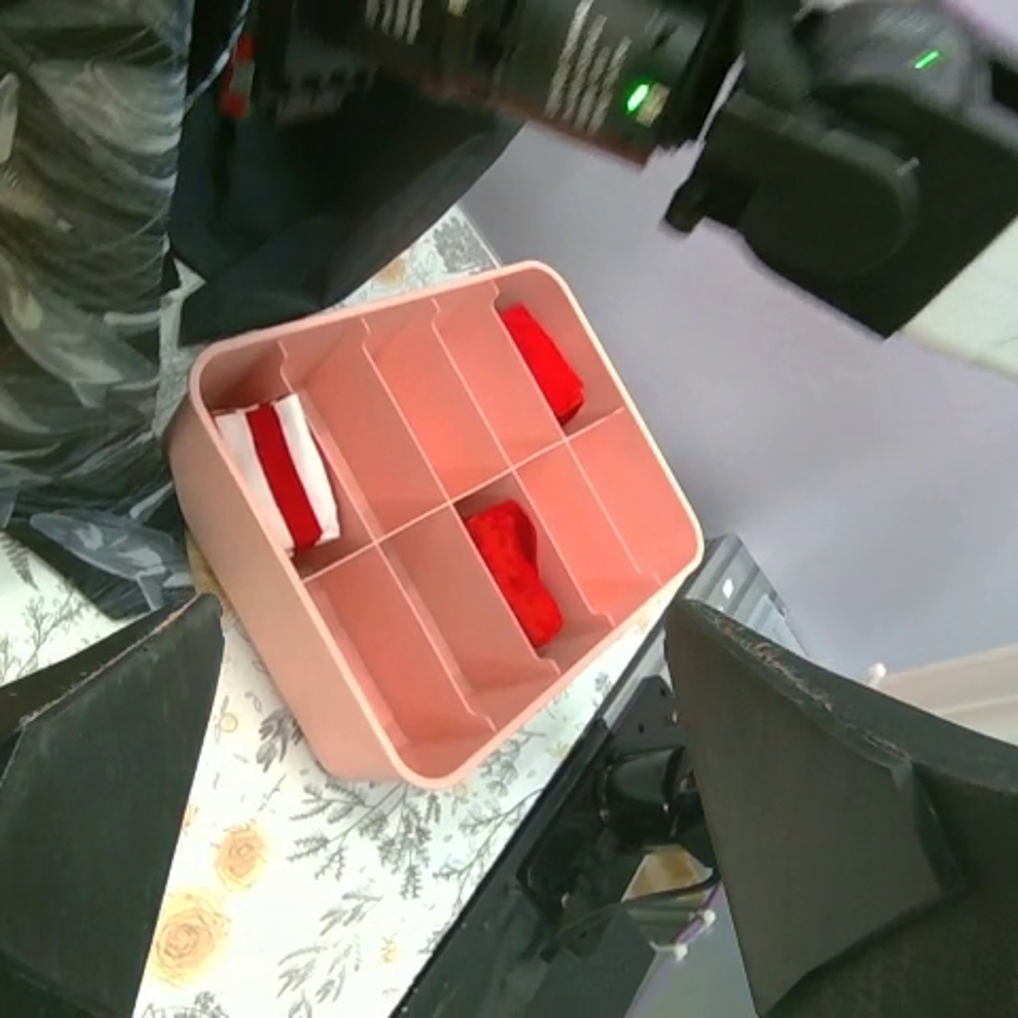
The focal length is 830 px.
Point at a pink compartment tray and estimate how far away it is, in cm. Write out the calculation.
Position in the image: (384, 630)
Edge pixels: (327, 314), (542, 706)
Span in pixels = √((542 − 327)² + (706 − 314)²) = 447 px
Actual span ≈ 23.4 cm
Depth = focal length × actual span / span in pixels = 830 × 23.4 / 447 = 43.4 cm
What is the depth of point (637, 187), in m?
0.636
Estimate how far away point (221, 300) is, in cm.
48.2
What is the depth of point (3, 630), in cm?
37.1
